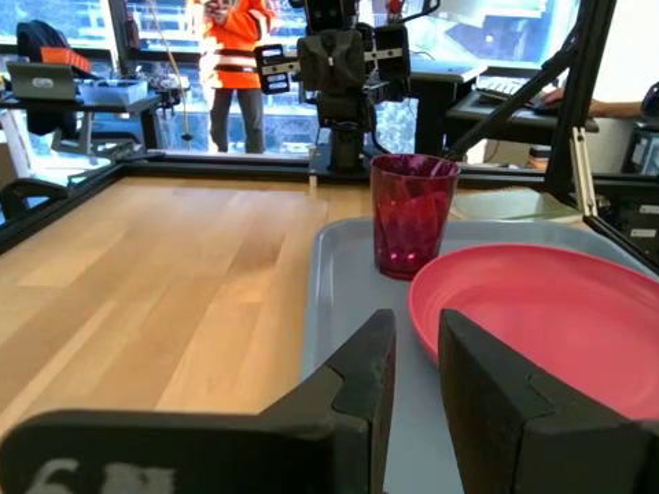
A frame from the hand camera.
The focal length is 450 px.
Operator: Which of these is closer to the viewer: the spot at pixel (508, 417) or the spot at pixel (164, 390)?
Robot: The spot at pixel (508, 417)
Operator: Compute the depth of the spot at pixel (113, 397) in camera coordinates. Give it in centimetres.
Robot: ~31.7cm
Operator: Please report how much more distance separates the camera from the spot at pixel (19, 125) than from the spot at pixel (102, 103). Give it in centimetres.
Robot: ~85.3cm
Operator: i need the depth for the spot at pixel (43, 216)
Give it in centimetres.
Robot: ~57.3cm
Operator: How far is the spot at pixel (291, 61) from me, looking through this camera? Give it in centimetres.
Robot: ~55.8cm
